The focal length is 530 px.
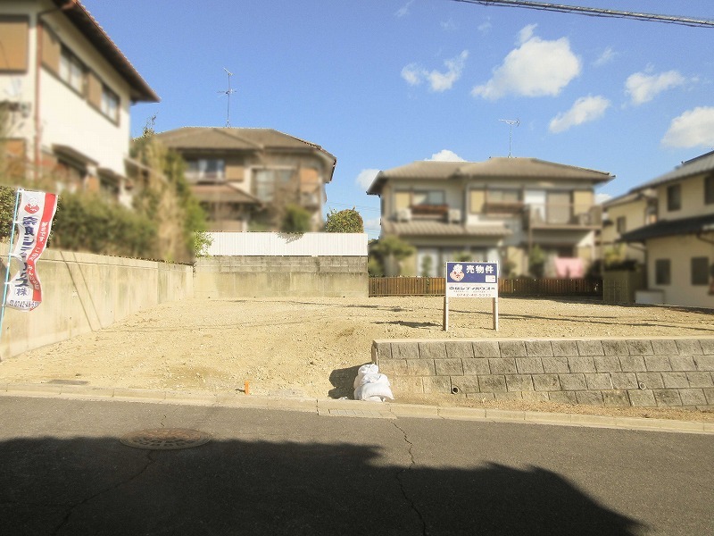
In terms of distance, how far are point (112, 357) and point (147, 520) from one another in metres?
6.27

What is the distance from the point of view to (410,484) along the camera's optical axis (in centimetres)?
445

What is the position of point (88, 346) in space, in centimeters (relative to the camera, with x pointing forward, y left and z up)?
(974, 492, -143)

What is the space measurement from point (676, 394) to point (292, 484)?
716cm

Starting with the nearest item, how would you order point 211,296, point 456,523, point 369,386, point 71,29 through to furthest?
1. point 456,523
2. point 71,29
3. point 369,386
4. point 211,296

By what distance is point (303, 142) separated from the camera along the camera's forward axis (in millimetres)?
3992

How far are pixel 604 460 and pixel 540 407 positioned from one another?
2.32 metres

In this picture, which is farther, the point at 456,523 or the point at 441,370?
the point at 441,370

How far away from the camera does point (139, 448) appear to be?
5.00 meters

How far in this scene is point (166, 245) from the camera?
4105mm

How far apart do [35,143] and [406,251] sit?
339 centimetres

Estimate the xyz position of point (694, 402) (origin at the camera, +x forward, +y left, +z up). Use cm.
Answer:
(861, -548, -218)

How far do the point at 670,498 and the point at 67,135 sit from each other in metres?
5.77

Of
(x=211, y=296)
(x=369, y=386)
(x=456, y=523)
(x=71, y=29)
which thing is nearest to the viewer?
(x=456, y=523)

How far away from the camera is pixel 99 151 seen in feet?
13.3

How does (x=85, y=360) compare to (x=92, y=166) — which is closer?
(x=92, y=166)

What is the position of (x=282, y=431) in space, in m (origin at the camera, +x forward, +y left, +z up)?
(5.94, 0.83, -1.82)

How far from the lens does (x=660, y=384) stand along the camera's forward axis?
861 centimetres

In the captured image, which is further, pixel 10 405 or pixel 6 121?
pixel 10 405

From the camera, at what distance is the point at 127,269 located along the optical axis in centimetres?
991

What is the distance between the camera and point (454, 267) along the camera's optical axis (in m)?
8.09

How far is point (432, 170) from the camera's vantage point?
5.77m

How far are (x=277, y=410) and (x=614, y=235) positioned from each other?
482 cm
